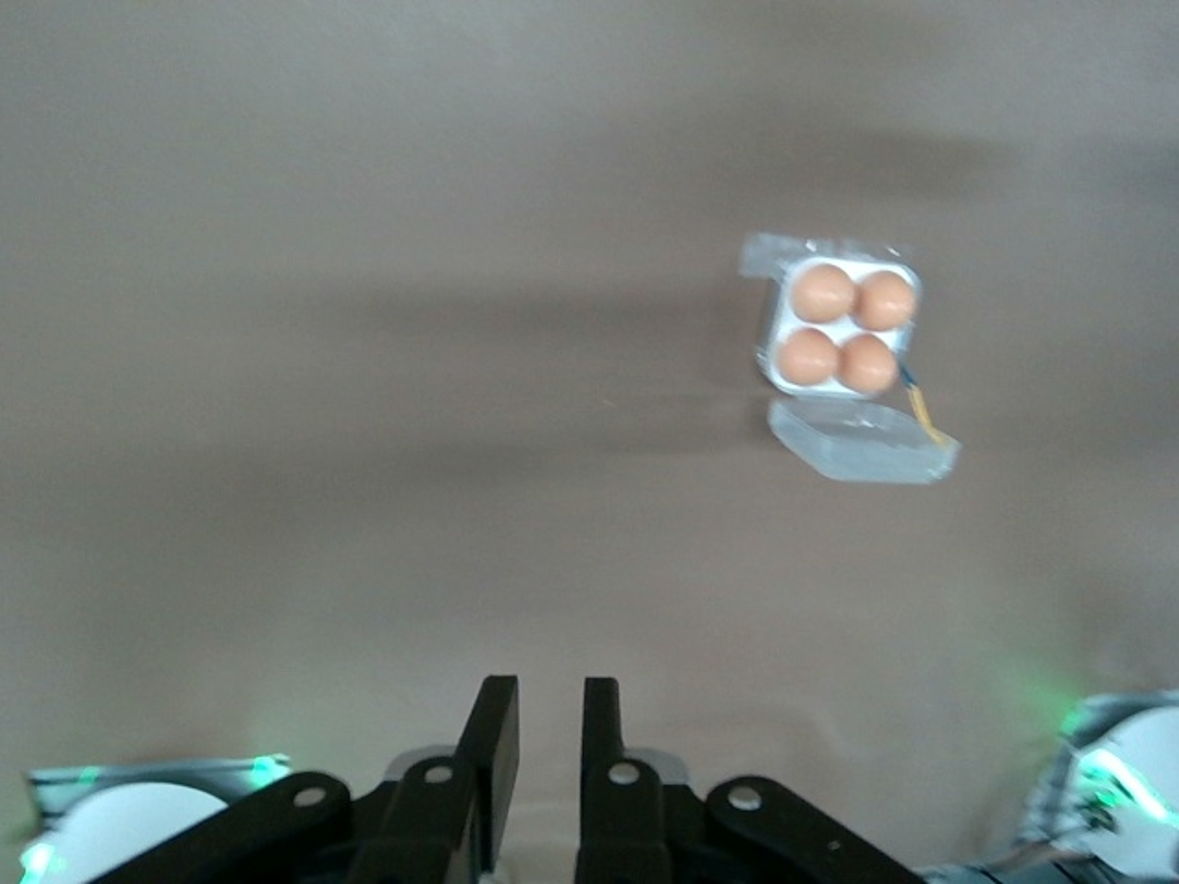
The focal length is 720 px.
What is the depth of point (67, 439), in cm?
47.4
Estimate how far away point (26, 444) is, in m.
0.471
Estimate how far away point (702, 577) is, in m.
0.622
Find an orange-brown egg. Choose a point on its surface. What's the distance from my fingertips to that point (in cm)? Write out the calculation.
Where the fingertips would meet: at (550, 719), depth ~ 16.4 cm
Orange-brown egg: at (866, 358), depth ~ 49.9 cm
Ahead = object depth - fingertip depth = 49.9 - 16.4 = 33.5 cm
Right of the fingertips ~ 20.0 cm
Down from the fingertips ~ -12.7 cm
Distance = sqrt(ahead**2 + right**2 + down**2) = sqrt(33.5**2 + 20.0**2 + (-12.7)**2) = 41.0 cm
